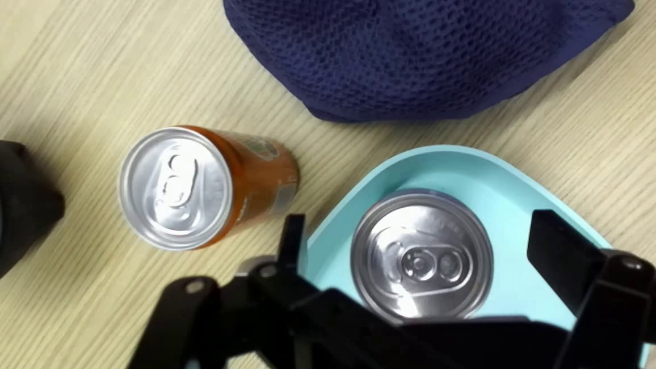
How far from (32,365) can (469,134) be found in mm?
372

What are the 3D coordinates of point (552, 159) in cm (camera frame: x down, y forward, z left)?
(-1.6, 26.0, -14.2)

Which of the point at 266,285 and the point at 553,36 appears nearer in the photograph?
the point at 266,285

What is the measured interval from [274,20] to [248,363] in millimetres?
230

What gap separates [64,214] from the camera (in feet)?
1.06

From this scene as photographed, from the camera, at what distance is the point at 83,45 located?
316 mm

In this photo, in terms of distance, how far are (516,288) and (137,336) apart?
0.889 feet

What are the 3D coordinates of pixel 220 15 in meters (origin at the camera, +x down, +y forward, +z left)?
(-0.119, 0.295, 0.075)

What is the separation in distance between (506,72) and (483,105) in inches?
0.79

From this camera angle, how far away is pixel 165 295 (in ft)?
0.35

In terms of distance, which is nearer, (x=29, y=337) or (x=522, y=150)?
(x=522, y=150)

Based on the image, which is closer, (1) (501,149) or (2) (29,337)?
(1) (501,149)

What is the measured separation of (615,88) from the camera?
25.2cm

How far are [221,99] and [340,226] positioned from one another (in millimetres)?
125

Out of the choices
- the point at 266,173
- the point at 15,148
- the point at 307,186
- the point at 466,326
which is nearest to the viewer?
the point at 466,326

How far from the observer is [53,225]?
12.74 inches

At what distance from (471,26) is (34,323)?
0.37 meters

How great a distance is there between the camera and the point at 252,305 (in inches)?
4.48

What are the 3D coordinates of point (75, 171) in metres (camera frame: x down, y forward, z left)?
(-0.010, 0.320, 0.191)

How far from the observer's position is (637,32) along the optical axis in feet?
0.82

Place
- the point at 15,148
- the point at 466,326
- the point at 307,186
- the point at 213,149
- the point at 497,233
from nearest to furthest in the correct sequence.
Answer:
the point at 466,326, the point at 213,149, the point at 497,233, the point at 307,186, the point at 15,148

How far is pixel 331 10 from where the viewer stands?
0.693ft

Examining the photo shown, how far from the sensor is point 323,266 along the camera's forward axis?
0.925 ft
